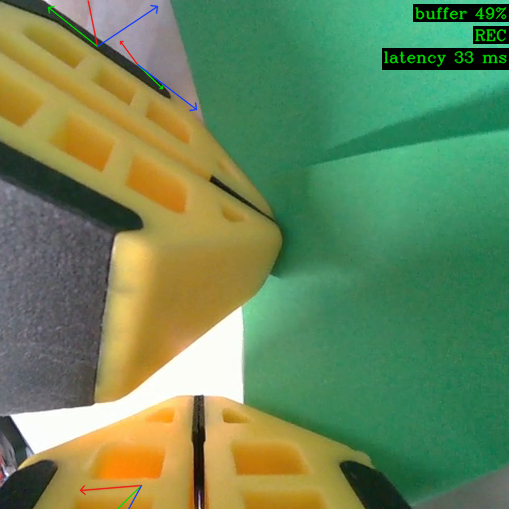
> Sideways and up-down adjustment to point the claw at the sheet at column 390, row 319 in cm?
3.1 cm right / 3.3 cm up
